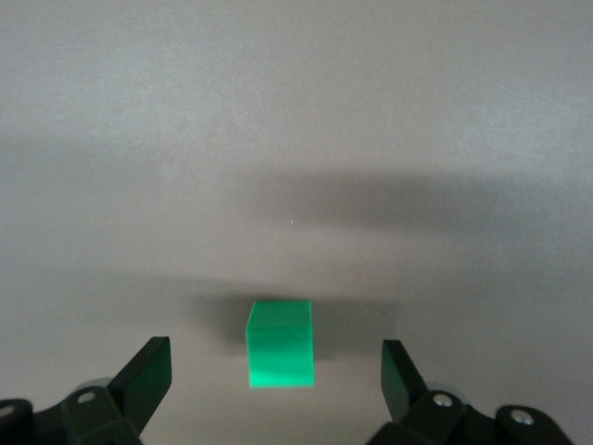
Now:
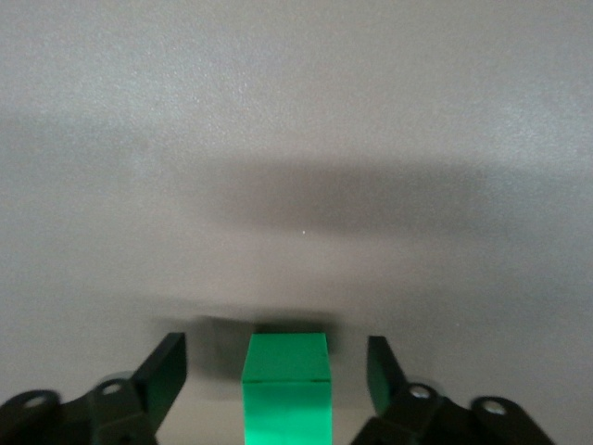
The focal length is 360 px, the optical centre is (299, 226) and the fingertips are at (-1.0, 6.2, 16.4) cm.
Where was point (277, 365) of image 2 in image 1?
[272, 321]
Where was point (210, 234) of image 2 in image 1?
[221, 225]
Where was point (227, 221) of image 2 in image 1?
[234, 215]
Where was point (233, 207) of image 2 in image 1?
[240, 204]
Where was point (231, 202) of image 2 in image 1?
[237, 200]
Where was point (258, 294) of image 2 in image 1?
[258, 272]
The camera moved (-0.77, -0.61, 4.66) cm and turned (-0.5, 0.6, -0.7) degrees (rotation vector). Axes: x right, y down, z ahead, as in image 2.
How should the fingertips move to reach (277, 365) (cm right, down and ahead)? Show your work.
Same point in image 1: (272, 321)
Lens distortion: small
With the camera's turn undone = (272, 321) rotated by (0.5, -0.6, 0.7) degrees = (267, 317)
Shift in y = 317 - 365 = -48 px
Pixels from centre = 317 - 226 = 91 px
Depth = (focal length × move down - pixels from centre × move ahead) / shift = (360 × (-0.61) - 91 × 4.66) / (-48) = (-219.6 - 424.06) / (-48) = -643.66 / (-48) = 13.4 cm
Right of the camera = (x - centre x) × depth / focal length = (277 - 299) × 13.4 / 360 = -0.8 cm
Down from the camera = (y - centre y) × depth / focal length = (365 - 226) × 13.4 / 360 = 5.2 cm
Offset = (right, down, depth) - fingertips = (-0.8, 5.2, 13.4) - (-1.0, 6.2, 16.4) = (0.2, -1.0, -3.0) cm
Between the fingers? maybe
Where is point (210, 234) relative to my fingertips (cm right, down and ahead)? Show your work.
Same point in image 1: (221, 225)
Lens distortion: small
With the camera's turn undone = (221, 225) rotated by (0.5, -0.6, 0.7) degrees = (217, 221)
Shift in y = 221 - 234 = -13 px
Pixels from centre = 221 - 226 = -5 px
Depth = (focal length × move down - pixels from centre × move ahead) / shift = (360 × (-0.61) - (-5) × 4.66) / (-13) = (-219.6 - (-23.3)) / (-13) = -196.3 / (-13) = 15.1 cm
Right of the camera = (x - centre x) × depth / focal length = (210 - 299) × 15.1 / 360 = -3.7 cm
Down from the camera = (y - centre y) × depth / focal length = (234 - 226) × 15.1 / 360 = 0.3 cm
Offset = (right, down, depth) - fingertips = (-3.7, 0.3, 15.1) - (-1.0, 6.2, 16.4) = (-2.7, -5.9, -1.3) cm
Between the fingers? no
